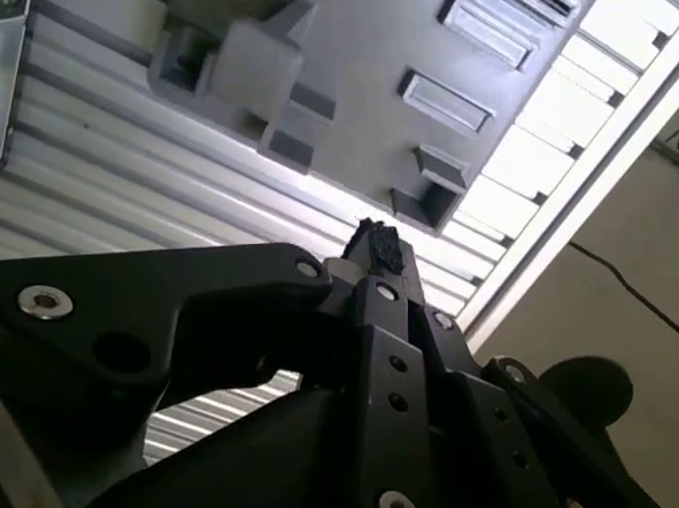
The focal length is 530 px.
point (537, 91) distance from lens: 333 millimetres.
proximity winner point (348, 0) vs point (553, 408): Point (553, 408).
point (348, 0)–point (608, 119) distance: 184 millimetres.
